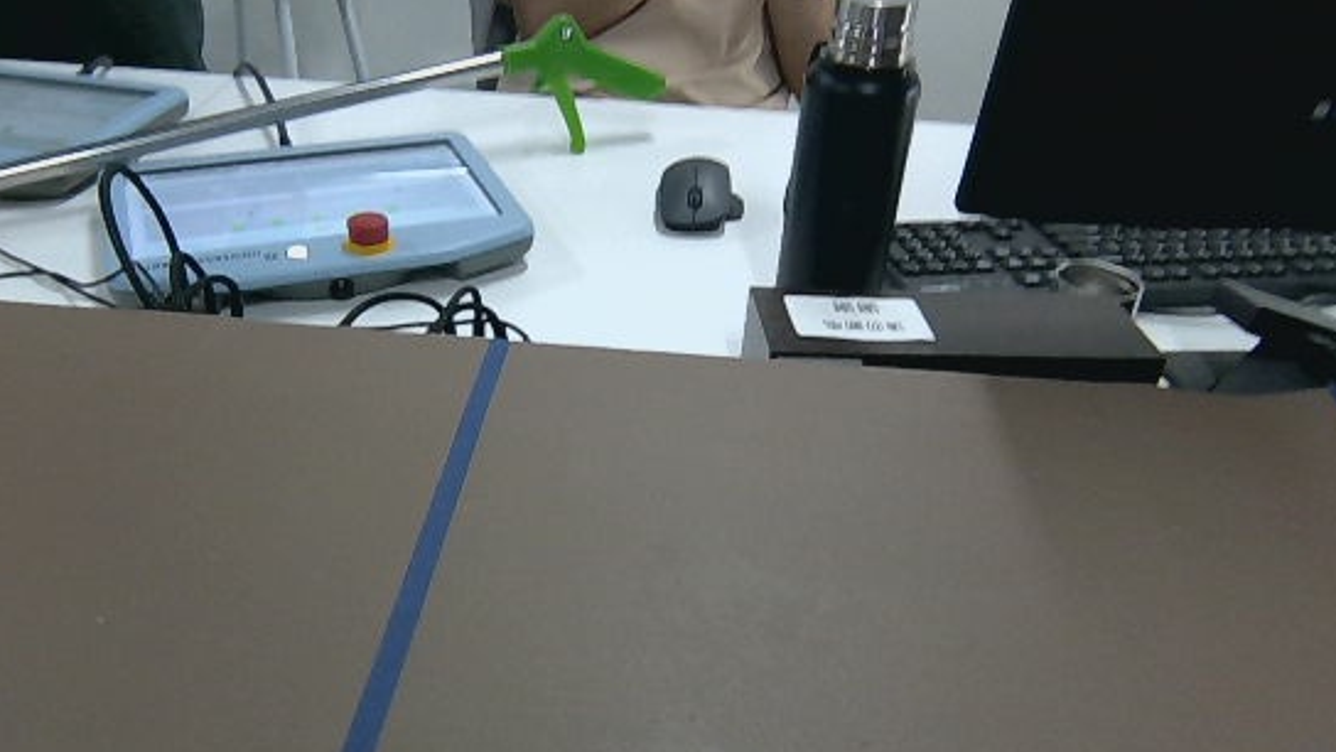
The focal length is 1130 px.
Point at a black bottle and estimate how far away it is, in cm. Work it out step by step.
Pixel: (860, 92)
Edge pixels: (796, 132), (905, 150)
Size in the image = sqrt((905 - 796)^2 + (150 - 132)^2) = 110 px
Actual size ≈ 6.6 cm
Depth = focal length * actual size / size in the image = 1130 * 6.6 / 110 = 67.8 cm
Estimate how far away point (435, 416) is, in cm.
49.9
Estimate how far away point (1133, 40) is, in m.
0.569
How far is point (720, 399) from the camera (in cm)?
52.0
